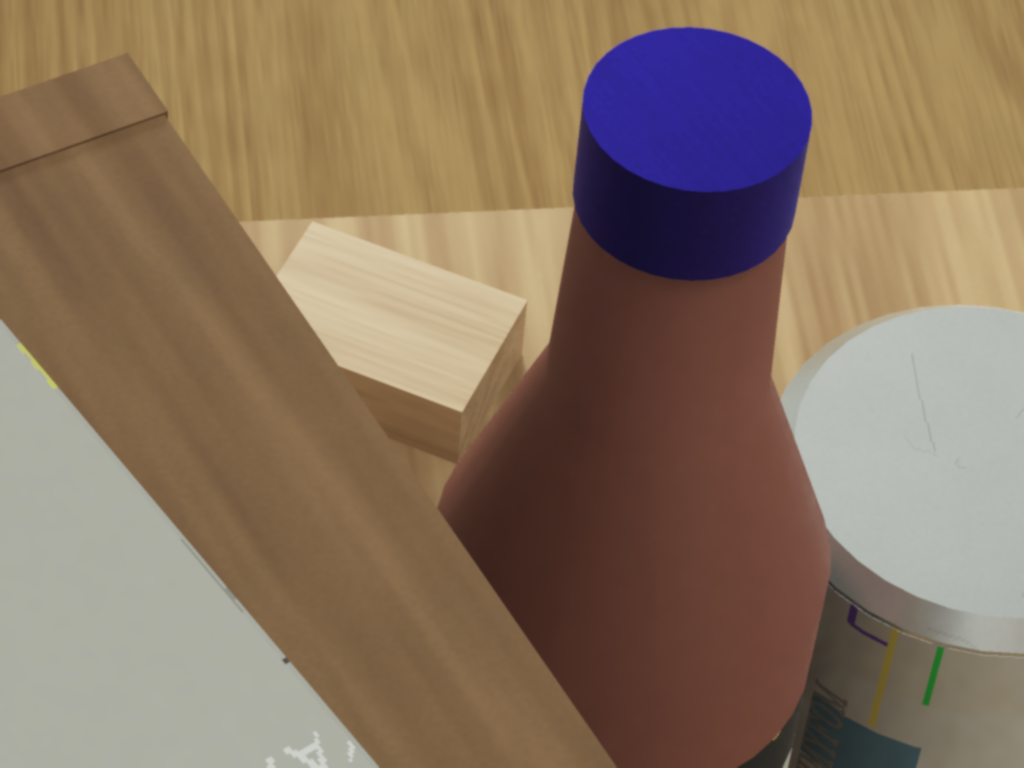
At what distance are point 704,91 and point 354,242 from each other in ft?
0.901

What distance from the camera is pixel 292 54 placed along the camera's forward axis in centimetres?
169.5

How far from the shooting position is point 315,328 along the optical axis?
707 millimetres

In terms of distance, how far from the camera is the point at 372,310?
2.333 ft

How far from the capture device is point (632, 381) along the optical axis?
47.3 cm

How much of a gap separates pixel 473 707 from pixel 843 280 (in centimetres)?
36.4

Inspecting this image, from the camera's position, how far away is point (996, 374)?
587mm

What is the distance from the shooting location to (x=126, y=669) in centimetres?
36.3

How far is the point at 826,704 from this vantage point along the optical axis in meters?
0.582

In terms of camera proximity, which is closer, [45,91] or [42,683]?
[42,683]

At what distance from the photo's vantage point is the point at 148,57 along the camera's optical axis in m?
1.687

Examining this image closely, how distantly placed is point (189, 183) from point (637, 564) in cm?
9.1

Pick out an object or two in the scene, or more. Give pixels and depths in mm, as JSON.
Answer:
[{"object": "block", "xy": [408, 336], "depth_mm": 707}]

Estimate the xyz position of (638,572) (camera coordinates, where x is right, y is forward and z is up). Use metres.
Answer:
(0.018, 0.493, -0.027)

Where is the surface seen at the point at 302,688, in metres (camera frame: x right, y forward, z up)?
(-0.022, 0.363, -0.032)

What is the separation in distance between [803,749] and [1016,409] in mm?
69

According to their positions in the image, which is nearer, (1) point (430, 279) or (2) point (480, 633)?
(2) point (480, 633)

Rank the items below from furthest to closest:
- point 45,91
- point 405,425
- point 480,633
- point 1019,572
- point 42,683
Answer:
point 405,425
point 1019,572
point 45,91
point 480,633
point 42,683
